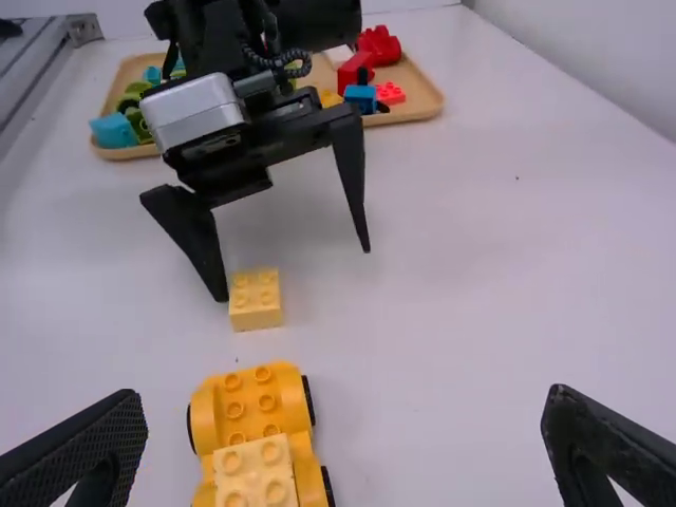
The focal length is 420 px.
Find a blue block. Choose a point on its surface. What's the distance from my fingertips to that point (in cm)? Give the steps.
Where the fingertips would meet: at (342, 410), depth ≈ 9.5 cm
Blue block: at (113, 132), depth ≈ 38.9 cm
Ahead = object depth − fingertip depth = 38.9 − 9.5 = 29.4 cm
Right of the fingertips ≈ -21.5 cm
Down from the fingertips ≈ -15.4 cm
Distance = √(ahead² + right² + down²) = √(29.4² + (-21.5)² + (-15.4)²) = 39.5 cm
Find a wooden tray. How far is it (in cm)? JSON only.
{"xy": [424, 105], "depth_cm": 46.7}
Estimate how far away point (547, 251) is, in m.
0.308
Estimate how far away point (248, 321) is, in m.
0.260
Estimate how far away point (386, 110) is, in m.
0.449
